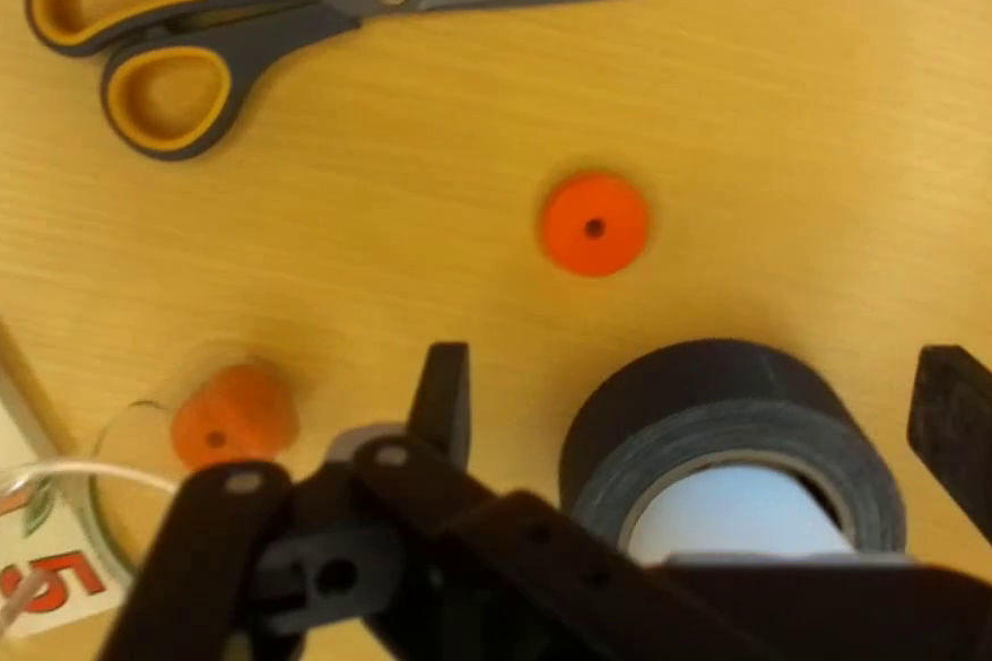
The horizontal direction the scissors near 260,3 must move in the image to reach the orange disc near 597,216 is right.
To place the tape near 712,402 at the scissors near 260,3, the robot would have to move it horizontally to the left in the image.
Considering only the image's vertical axis, the way the tape near 712,402 lies from the orange disc near 597,216 is down.
